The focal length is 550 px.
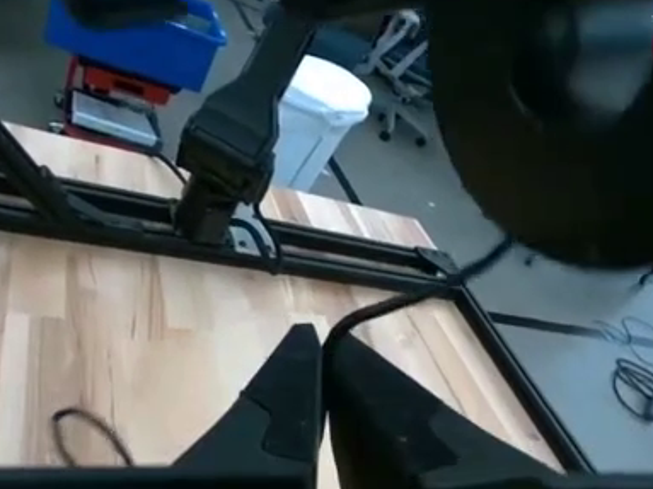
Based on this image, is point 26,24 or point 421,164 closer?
point 26,24

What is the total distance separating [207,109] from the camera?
48.1 cm

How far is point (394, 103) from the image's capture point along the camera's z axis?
3665mm

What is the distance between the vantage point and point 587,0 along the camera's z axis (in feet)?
0.251

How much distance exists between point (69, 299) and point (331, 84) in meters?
1.459

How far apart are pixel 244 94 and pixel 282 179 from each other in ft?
4.501

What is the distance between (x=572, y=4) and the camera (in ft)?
0.256

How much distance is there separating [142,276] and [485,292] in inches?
88.75

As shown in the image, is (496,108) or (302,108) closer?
(496,108)

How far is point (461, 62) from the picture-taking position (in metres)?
0.098

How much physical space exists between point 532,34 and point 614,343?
3070 mm

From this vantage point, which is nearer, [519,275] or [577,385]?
[577,385]

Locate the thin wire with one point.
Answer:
(352, 317)

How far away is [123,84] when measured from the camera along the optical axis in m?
1.869

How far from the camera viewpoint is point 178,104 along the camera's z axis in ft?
7.936

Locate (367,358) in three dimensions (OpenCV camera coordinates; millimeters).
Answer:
(6, 18, 89)

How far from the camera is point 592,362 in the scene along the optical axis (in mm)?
2532

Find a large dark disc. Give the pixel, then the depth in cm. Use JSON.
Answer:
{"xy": [592, 101], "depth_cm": 7.6}

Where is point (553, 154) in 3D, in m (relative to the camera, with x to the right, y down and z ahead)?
(0.032, -0.013, 0.083)
